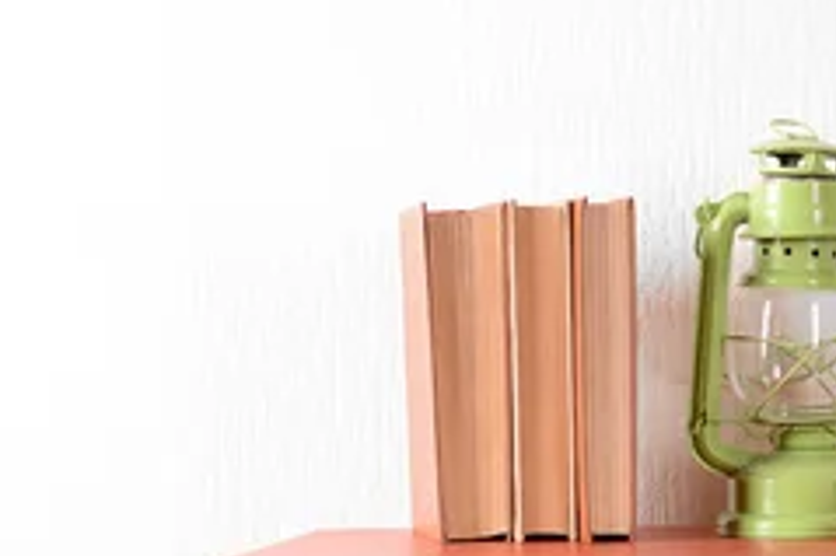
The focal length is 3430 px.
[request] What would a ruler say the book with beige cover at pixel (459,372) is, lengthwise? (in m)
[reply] Best guess, 0.19 metres.
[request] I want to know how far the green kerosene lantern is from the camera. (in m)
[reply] Somewhere near 2.04 metres.
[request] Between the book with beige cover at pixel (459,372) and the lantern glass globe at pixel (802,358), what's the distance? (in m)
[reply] roughly 0.20 metres
